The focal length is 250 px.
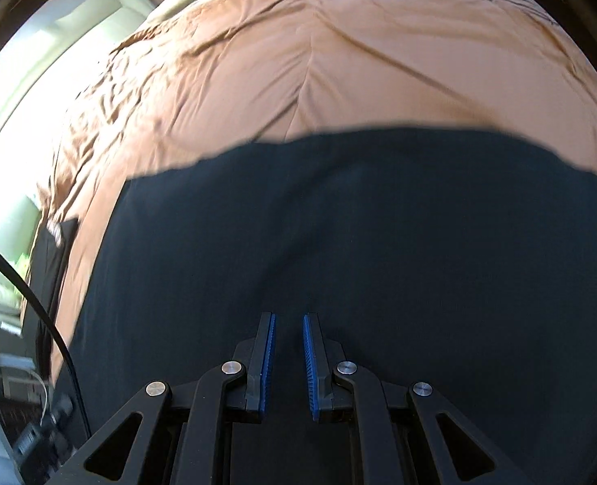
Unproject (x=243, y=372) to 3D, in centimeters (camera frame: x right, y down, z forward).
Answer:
(-1.8, 4.3, 7.7)

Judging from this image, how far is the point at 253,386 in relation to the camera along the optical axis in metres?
0.073

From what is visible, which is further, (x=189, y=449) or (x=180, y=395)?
(x=180, y=395)

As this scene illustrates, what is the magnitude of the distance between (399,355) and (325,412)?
2.28 inches

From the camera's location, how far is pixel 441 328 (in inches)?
4.19

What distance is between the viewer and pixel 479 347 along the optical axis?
95 mm

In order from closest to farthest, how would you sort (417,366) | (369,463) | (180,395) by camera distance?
(369,463), (180,395), (417,366)

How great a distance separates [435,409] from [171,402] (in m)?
0.084

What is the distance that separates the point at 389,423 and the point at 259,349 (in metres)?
0.055

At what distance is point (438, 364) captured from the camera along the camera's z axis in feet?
0.326

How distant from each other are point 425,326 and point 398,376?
27 millimetres

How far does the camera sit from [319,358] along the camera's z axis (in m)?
0.086

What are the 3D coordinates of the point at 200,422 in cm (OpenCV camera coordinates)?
(-2.6, 4.8, 5.3)

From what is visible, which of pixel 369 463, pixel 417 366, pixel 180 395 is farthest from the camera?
pixel 417 366

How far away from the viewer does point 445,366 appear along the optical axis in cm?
9.8

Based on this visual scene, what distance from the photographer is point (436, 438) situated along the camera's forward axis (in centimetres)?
4.6

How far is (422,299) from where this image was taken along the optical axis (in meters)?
0.115

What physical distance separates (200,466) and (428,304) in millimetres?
116

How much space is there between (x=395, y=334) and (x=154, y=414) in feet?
0.352

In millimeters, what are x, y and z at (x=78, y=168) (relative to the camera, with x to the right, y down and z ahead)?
(-538, -192, 441)

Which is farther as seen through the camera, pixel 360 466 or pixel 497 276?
pixel 497 276

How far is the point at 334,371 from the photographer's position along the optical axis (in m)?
0.078
